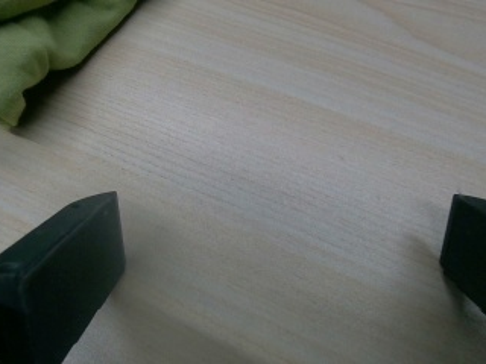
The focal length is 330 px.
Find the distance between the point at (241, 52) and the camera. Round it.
The camera is 13 cm from the point at (241, 52).

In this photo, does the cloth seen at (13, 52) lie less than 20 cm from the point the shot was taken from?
yes

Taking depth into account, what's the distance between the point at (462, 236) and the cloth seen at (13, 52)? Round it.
Roughly 14 cm in a straight line.

